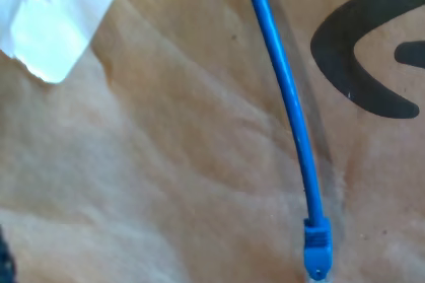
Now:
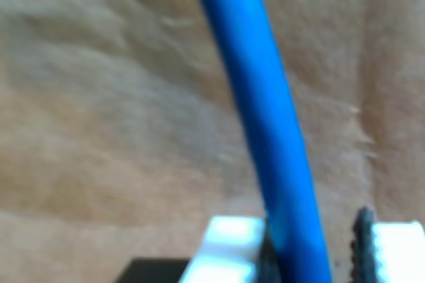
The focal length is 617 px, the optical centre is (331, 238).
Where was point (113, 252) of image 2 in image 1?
[244, 204]
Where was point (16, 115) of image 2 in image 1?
[227, 150]
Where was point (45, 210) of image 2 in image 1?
[225, 183]
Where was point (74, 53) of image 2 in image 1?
[254, 135]
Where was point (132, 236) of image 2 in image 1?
[252, 200]
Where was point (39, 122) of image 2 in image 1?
[234, 154]
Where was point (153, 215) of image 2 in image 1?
[263, 195]
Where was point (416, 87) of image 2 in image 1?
[366, 174]
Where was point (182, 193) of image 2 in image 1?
[275, 189]
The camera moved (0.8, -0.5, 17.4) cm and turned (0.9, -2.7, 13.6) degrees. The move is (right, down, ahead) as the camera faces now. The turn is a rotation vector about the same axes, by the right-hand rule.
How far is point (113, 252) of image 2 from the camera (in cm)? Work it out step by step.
In image 1: (244, 204)
Lens distortion: small
Without the rotation = (244, 204) rotated by (-0.9, 2.7, -13.6) degrees = (269, 232)
Disparity in x = 269 - 113 = 156 px
Pixels from centre = 269 - 331 = -62 px
Depth = (focal length * move right - pixels from centre * move ahead) / disparity = (617 * 0.8 - (-62) * 17.4) / 156 = (493.6 - (-1078.8)) / 156 = 1572.4 / 156 = 10.1 cm
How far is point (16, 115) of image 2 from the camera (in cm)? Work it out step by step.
In image 1: (227, 150)
Lens distortion: small
Without the rotation = (227, 150) rotated by (-0.9, 2.7, -13.6) degrees = (240, 184)
Disparity in x = 240 - 16 = 224 px
Pixels from centre = 240 - 331 = -91 px
Depth = (focal length * move right - pixels from centre * move ahead) / disparity = (617 * 0.8 - (-91) * 17.4) / 224 = (493.6 - (-1583.4)) / 224 = 2077 / 224 = 9.3 cm
